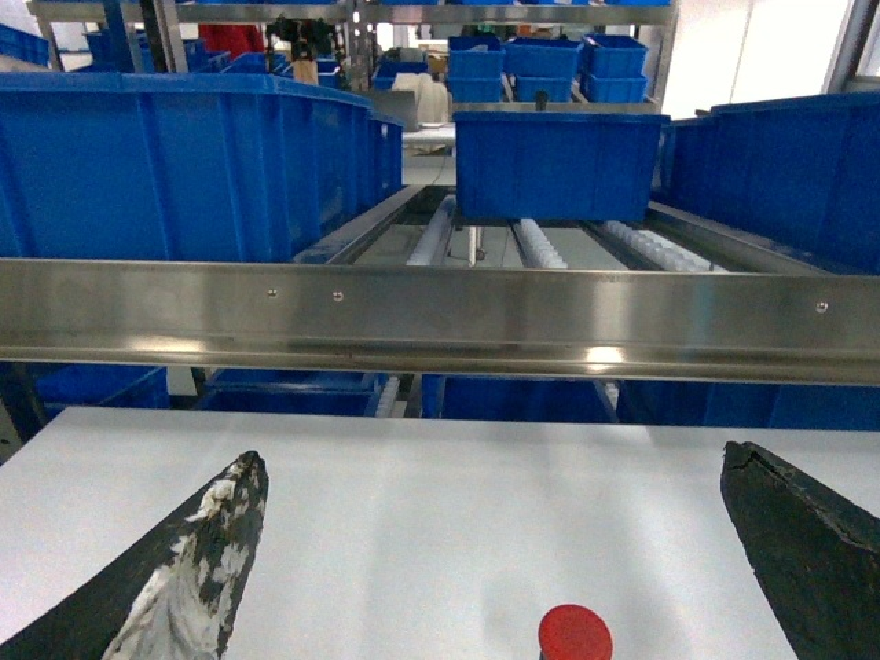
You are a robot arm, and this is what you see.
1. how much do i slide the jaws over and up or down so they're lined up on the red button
54mm right and 206mm down
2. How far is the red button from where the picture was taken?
~286mm
